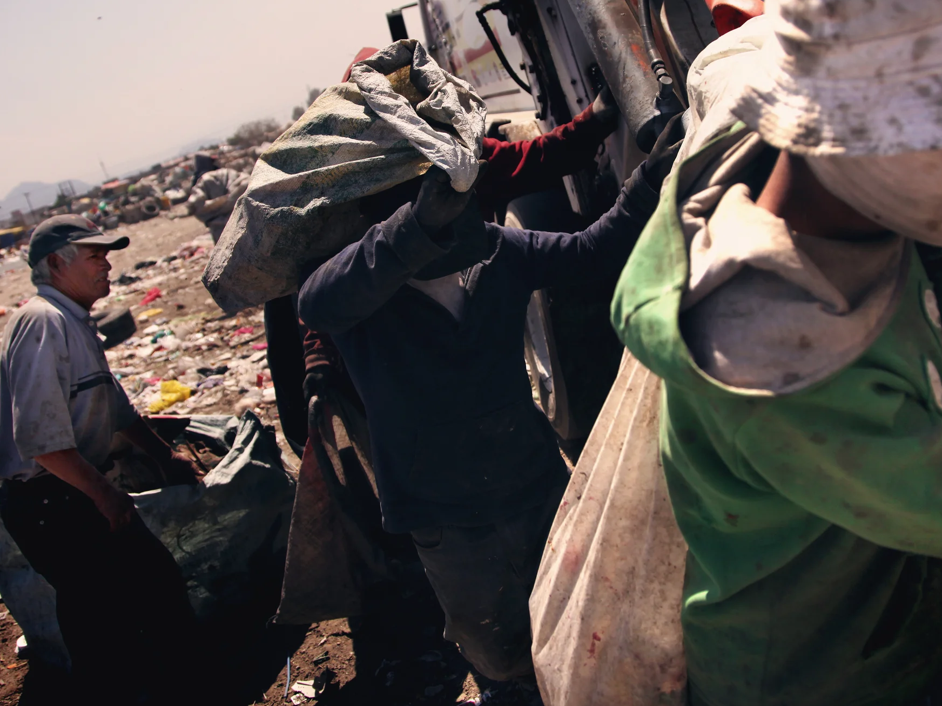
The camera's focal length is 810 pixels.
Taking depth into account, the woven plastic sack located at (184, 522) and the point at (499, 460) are 0.95 meters apart.
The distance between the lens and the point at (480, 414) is 1.54 meters.
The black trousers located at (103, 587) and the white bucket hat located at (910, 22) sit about 1.96 meters from each other.
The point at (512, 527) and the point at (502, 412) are 0.23 meters apart.
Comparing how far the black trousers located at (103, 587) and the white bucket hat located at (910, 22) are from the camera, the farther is the black trousers.
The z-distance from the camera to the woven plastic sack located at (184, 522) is 2.00 meters.
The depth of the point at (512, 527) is 1.59 meters.
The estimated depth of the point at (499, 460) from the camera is 1.56 meters.
